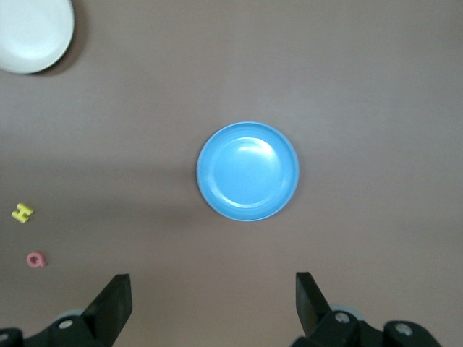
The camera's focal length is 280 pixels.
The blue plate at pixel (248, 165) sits 56.6 cm from the camera.
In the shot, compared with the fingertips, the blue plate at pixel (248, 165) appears higher.
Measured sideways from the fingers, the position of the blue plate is 4.6 cm to the right.
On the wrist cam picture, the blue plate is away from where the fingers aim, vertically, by 3.0 cm up.
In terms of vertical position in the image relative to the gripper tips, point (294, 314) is further down.
